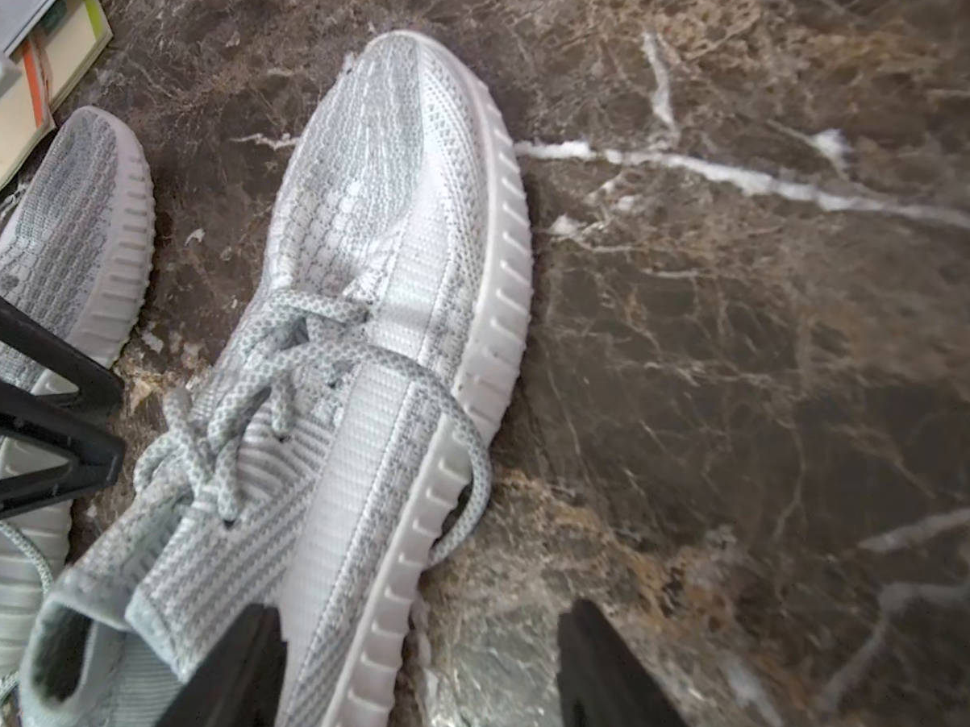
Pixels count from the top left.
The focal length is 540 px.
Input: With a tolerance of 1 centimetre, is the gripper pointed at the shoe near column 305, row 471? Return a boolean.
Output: False
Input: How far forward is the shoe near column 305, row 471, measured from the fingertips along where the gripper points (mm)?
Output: I'd say 47 millimetres.
